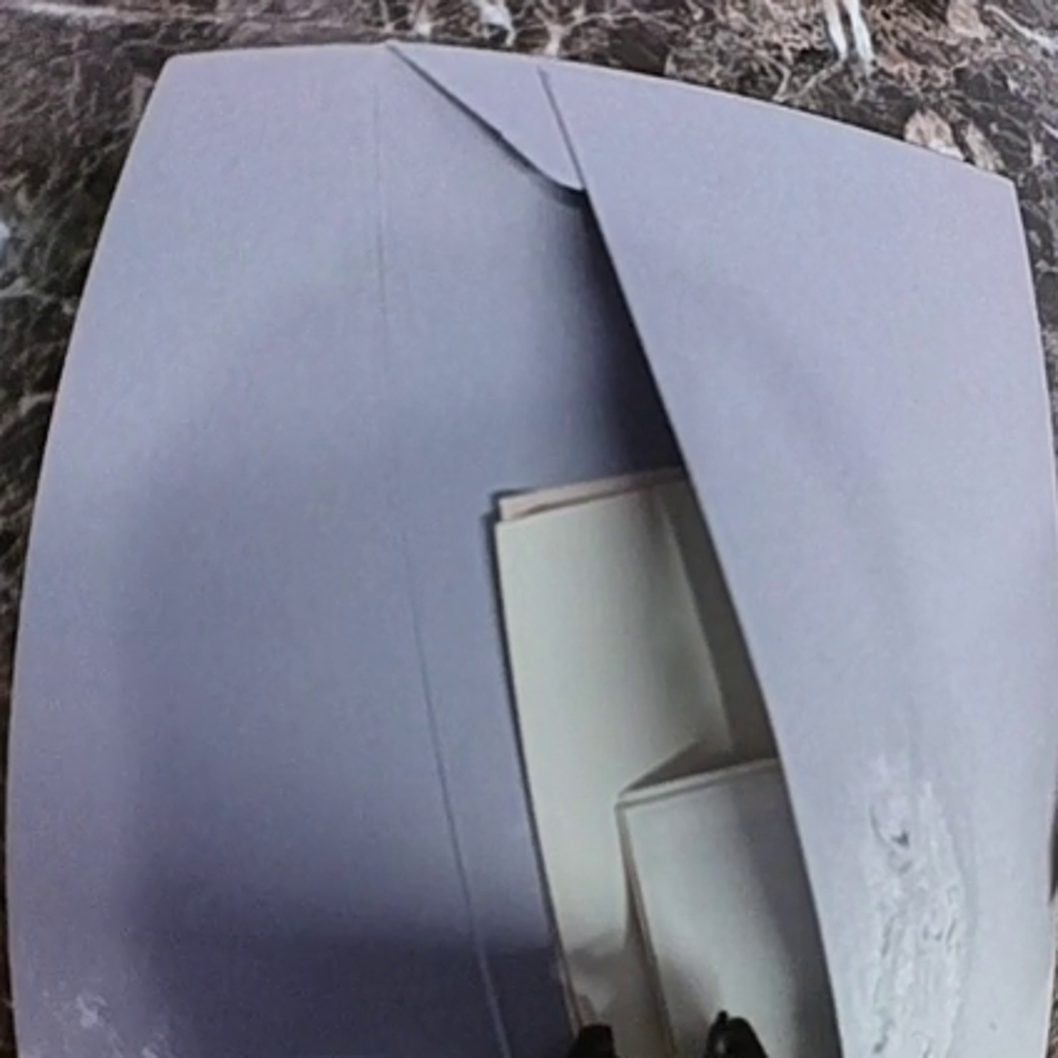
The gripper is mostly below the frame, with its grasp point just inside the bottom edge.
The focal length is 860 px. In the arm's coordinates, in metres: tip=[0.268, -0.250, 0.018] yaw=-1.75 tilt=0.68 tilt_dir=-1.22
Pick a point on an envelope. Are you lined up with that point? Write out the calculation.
Envelope: pixel (405, 285)
Spot straight below the gripper: (652, 1044)
Offset right in the picture ≈ -0.026 m
Offset up in the picture ≈ 0.085 m
Picture right, in the arm's axes = (cos(yaw), sin(yaw)) = (cos(-1.75), sin(-1.75)) = (-0.178, -0.984)
Picture up, in the arm's axes = (-sin(yaw), cos(yaw)) = (0.984, -0.178)
Move = offset right · picture right + offset up · picture up = -0.026 · (-0.178, -0.984) + 0.085 · (0.984, -0.178) = (0.088, 0.010) m
Goal = tip + move = (0.268, -0.250) + (0.088, 0.010) = (0.356, -0.240) m
Distance to move = √(0.088² + 0.010²) = 0.089 m
Lined up (within 0.02 m)? 0.089 ≥ 0.02, so no
